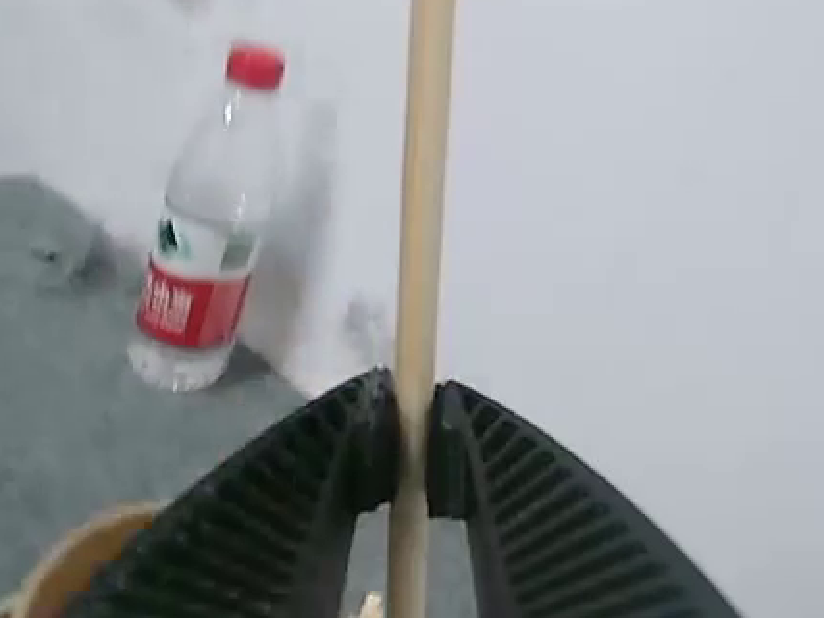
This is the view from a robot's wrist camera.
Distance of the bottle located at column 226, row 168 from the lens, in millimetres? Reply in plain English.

The camera is separated from the bottle located at column 226, row 168 by 503 mm.

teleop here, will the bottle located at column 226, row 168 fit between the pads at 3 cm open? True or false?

false

